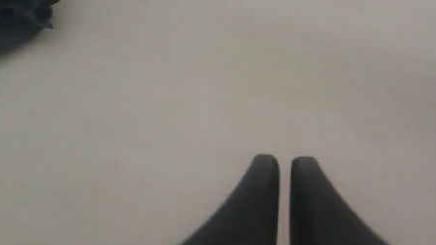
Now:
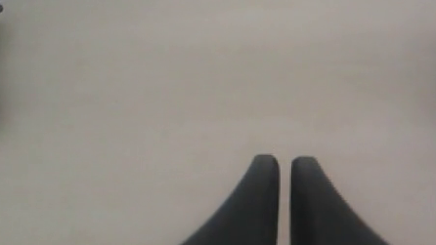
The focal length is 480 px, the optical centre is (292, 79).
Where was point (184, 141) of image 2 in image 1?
[230, 106]
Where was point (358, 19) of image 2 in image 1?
[424, 41]
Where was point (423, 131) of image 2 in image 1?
out of view
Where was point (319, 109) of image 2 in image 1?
[367, 118]
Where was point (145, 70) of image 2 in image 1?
[207, 27]
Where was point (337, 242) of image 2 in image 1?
on the gripper
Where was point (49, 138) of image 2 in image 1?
[104, 63]
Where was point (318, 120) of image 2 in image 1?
[363, 128]
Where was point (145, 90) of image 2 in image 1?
[203, 46]
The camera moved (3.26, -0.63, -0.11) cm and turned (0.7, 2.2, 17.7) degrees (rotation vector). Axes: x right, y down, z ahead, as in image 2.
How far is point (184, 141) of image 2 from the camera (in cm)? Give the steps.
In image 1: (230, 106)
Lens distortion: small
Without the rotation = (230, 106) rotated by (-0.7, -2.2, -17.7) degrees = (224, 132)
Shift in x = 224 - 184 = 40 px
Pixels from centre = 224 - 292 = -68 px
Depth = (focal length * move right - pixels from centre * move ahead) / shift = (480 * 3.26 - (-68) * (-0.11)) / 40 = (1564.8 - 7.48) / 40 = 1557.32 / 40 = 38.9 cm
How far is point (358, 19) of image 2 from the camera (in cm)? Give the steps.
In image 1: (424, 41)
Lens distortion: small
Without the rotation = (424, 41) rotated by (-0.7, -2.2, -17.7) degrees = (388, 12)
Shift in x = 388 - 358 = 30 px
Pixels from centre = 388 - 292 = 96 px
Depth = (focal length * move right - pixels from centre * move ahead) / shift = (480 * 3.26 - 96 * (-0.11)) / 30 = (1564.8 - (-10.56)) / 30 = 1575.36 / 30 = 52.5 cm
